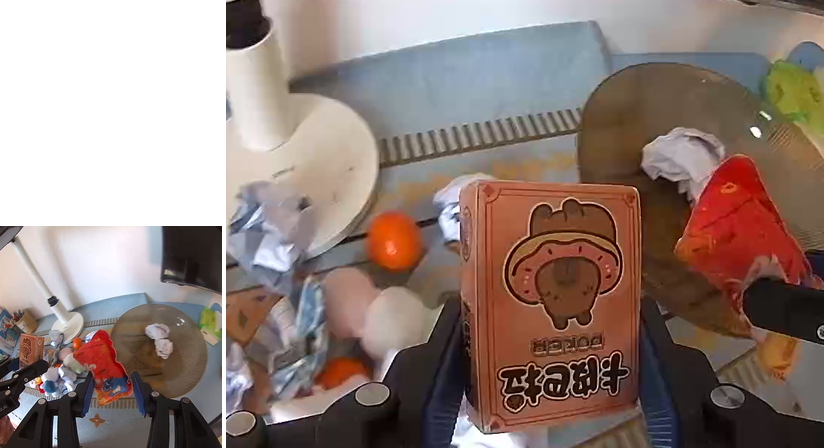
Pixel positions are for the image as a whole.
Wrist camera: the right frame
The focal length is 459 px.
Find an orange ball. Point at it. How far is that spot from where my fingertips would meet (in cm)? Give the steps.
Where the fingertips would meet: pixel (547, 309), depth ~ 13.1 cm
Orange ball: pixel (394, 242), depth ~ 28.6 cm
Forward = object depth - fingertip depth = 28.6 - 13.1 = 15.5 cm
Right of the fingertips ~ -9.9 cm
Down from the fingertips ~ -0.1 cm
Straight-line distance = sqrt(forward**2 + right**2 + down**2) = sqrt(15.5**2 + (-9.9)**2 + (-0.1)**2) = 18.4 cm
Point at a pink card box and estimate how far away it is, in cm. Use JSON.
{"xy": [551, 301], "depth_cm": 9.8}
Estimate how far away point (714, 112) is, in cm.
43.0
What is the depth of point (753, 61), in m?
0.621
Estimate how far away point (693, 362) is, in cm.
8.7
